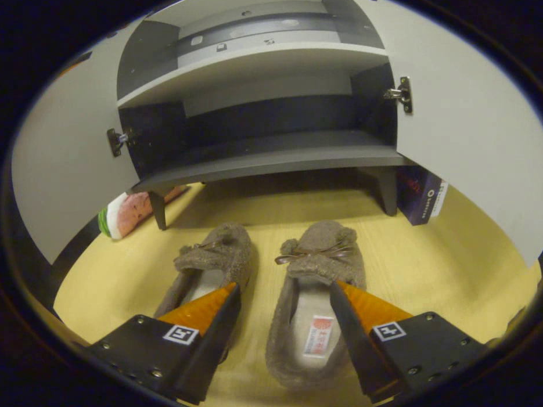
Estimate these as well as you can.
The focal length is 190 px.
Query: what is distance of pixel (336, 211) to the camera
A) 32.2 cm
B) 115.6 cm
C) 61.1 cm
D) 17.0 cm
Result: A
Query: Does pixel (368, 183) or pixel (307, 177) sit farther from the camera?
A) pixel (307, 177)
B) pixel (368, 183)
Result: A
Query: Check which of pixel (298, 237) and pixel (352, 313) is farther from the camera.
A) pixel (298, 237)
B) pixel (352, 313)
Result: A
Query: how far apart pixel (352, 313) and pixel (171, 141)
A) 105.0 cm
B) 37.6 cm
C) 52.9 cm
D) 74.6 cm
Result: C
